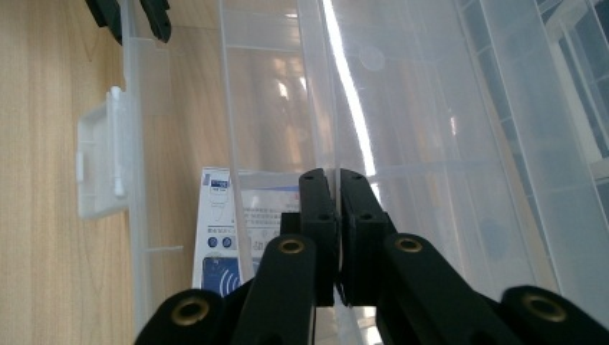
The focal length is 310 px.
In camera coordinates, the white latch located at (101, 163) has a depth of 0.19 metres.
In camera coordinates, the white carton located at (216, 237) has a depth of 0.23 metres.
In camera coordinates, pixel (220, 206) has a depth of 0.23 metres.
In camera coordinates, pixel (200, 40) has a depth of 0.30 metres.
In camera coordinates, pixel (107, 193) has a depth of 0.18 metres.
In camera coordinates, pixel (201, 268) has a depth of 0.22 metres.
